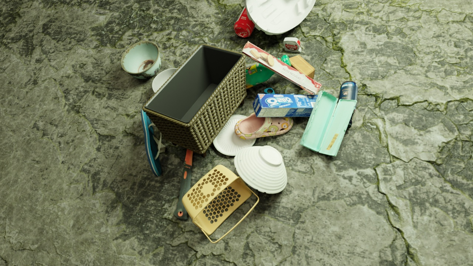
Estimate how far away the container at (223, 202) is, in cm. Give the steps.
Opposite edges: (194, 224), (242, 179)
Actual size across the view ≈ 19.1 cm
Size in the image = √((242 - 194)² + (224 - 179)²) = 66 px
Focal length ≈ 340 px
Depth = focal length × actual size / size in the image = 340 × 19.1 / 66 = 98.4 cm
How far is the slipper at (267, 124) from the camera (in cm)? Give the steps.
Opposite edges: (234, 128), (292, 120)
Actual size across the view ≈ 19.4 cm
Size in the image = √((292 - 234)² + (128 - 120)²) = 59 px
Depth = focal length × actual size / size in the image = 340 × 19.4 / 59 = 111.8 cm
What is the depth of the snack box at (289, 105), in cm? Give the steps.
Opposite edges: (252, 105), (314, 105)
Actual size across the view ≈ 19.6 cm
Size in the image = 314 - 252 = 62 px
Depth = focal length × actual size / size in the image = 340 × 19.6 / 62 = 107.5 cm
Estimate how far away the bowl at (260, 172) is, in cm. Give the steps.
Opposite edges: (235, 169), (286, 169)
Actual size across the view ≈ 14.8 cm
Size in the image = 286 - 235 = 51 px
Depth = focal length × actual size / size in the image = 340 × 14.8 / 51 = 98.7 cm
